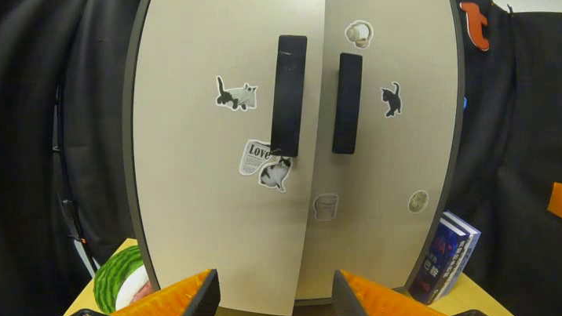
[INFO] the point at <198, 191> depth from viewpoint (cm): 26.3
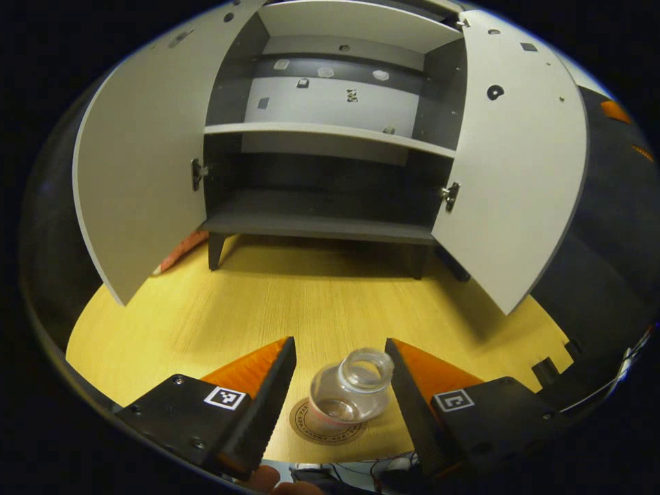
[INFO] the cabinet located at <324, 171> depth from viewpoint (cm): 55.9
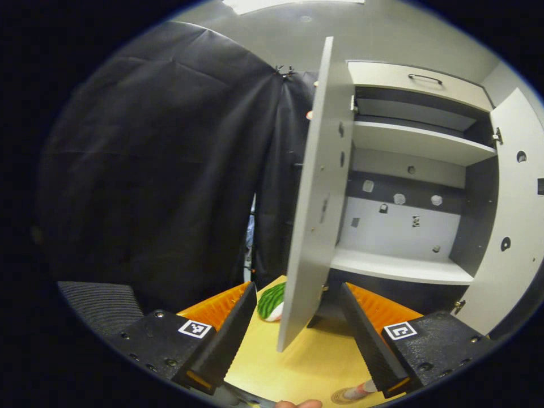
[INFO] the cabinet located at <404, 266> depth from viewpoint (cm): 40.0
